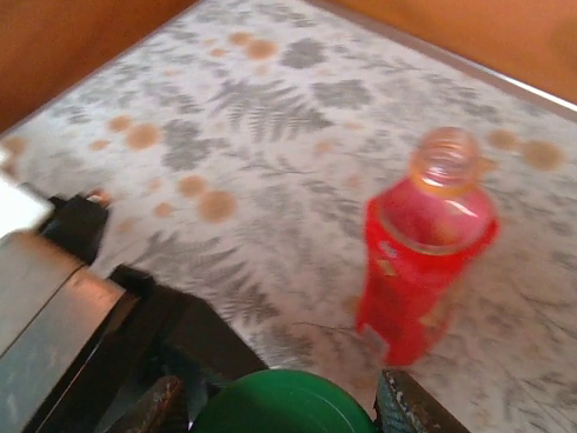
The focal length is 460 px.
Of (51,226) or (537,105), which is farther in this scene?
(537,105)

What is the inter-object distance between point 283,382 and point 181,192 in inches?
16.60

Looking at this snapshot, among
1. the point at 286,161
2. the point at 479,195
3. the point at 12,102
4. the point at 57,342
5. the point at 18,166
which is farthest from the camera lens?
the point at 12,102

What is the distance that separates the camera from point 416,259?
0.750 ft

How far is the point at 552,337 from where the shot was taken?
364 mm

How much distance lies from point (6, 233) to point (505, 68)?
594mm

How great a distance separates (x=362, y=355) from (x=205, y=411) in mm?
307

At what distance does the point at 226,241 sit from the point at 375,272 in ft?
0.671

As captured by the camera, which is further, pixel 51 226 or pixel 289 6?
pixel 289 6

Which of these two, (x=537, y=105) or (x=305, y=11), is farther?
(x=305, y=11)

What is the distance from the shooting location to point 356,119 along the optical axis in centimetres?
52.1

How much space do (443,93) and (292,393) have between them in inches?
20.08

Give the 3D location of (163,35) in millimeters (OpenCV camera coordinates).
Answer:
(-177, -254, 652)

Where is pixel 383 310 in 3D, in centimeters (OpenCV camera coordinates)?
(6.2, 6.1, 29.9)

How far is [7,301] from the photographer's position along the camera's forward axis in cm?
7.1

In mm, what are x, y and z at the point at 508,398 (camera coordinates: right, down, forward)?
(165, 137, 341)

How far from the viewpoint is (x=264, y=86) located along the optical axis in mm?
568

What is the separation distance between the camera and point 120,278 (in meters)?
0.149

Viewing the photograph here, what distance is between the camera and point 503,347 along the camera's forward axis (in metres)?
0.363

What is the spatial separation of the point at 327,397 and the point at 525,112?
0.506 meters

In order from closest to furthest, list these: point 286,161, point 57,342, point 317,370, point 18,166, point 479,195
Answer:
point 57,342 < point 479,195 < point 317,370 < point 286,161 < point 18,166

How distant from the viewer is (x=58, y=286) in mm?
77

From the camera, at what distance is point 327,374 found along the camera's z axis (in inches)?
14.29
